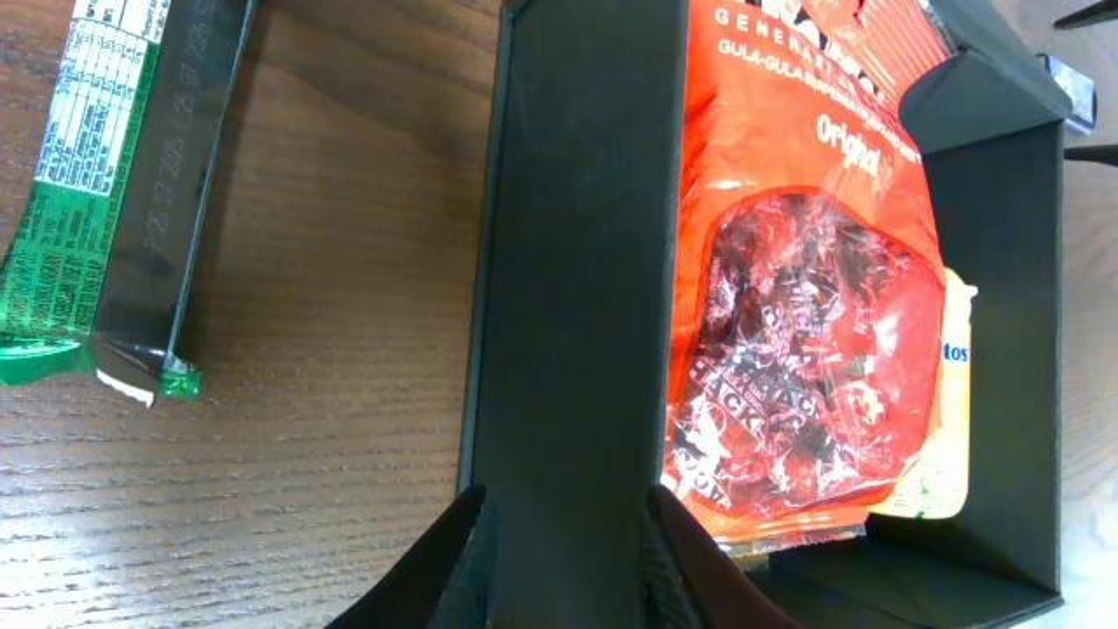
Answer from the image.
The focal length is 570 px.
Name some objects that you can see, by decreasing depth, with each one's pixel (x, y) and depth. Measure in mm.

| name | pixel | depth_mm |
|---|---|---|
| yellow candy packet | [935, 486] | 196 |
| red candy bag | [809, 287] | 134 |
| black box | [563, 430] | 121 |
| green snack package | [95, 273] | 109 |

